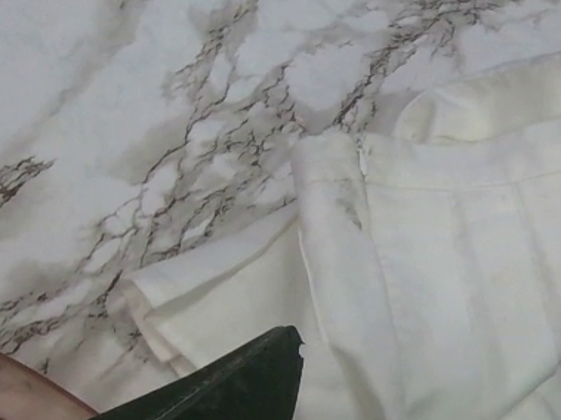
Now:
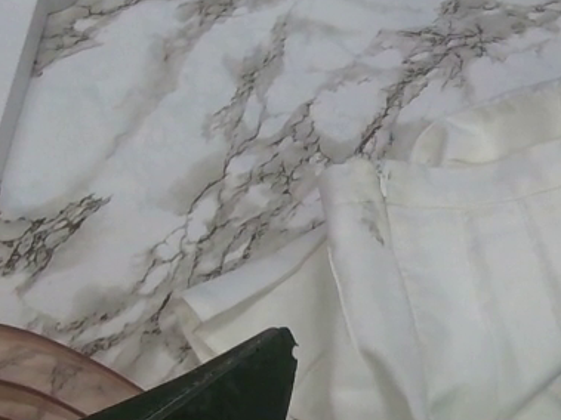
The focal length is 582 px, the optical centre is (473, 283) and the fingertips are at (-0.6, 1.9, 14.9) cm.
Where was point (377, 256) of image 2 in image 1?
[354, 242]
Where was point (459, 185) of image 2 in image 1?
[447, 165]
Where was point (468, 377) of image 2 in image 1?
[450, 379]
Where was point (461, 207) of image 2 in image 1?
[448, 189]
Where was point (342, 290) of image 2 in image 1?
[313, 279]
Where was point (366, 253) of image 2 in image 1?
[341, 238]
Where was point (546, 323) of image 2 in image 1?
[537, 319]
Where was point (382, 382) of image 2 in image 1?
[355, 383]
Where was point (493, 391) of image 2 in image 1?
[477, 394]
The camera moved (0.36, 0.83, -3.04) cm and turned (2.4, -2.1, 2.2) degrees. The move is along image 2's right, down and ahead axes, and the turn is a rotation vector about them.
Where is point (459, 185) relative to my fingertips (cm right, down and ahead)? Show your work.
Same point in image 1: (447, 165)
Lens distortion: small
Without the rotation = (447, 165) rotated by (-2.4, 2.1, -2.2) degrees = (464, 191)
Disparity in y = 191 - 185 = 6 px, too small to triangulate
Estimated depth ~ 36.3 cm
Right of the camera = (x - centre x) * depth / focal length = (459 - 473) * 36.3 / 582 = -0.9 cm
Down from the camera = (y - centre y) * depth / focal length = (185 - 283) * 36.3 / 582 = -6.1 cm
From the fingertips = (right, down, depth) - fingertips = (-0.9, -6.1, 36.3) - (-0.6, 1.9, 14.9) = (-0.3, -8.0, 21.4) cm
If I closed now, would that point be between the fingertips? no
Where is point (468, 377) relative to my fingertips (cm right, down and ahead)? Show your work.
Same point in image 1: (450, 379)
Lens distortion: small
Without the rotation = (450, 379) rotated by (-2.4, 2.1, -2.2) degrees = (475, 405)
Disparity in y = 405 - 377 = 28 px
Pixels from centre = 405 - 283 = 122 px
Depth = (focal length * move down - pixels from centre * move ahead) / disparity = (582 * 0.83 - 122 * (-3.04)) / 28 = (483.06 - (-370.88)) / 28 = 853.94 / 28 = 30.5 cm
Right of the camera = (x - centre x) * depth / focal length = (468 - 473) * 30.5 / 582 = -0.3 cm
Down from the camera = (y - centre y) * depth / focal length = (377 - 283) * 30.5 / 582 = 4.9 cm
From the fingertips = (right, down, depth) - fingertips = (-0.3, 4.9, 30.5) - (-0.6, 1.9, 14.9) = (0.3, 3.0, 15.6) cm
If I closed now, would that point be between the fingertips? no
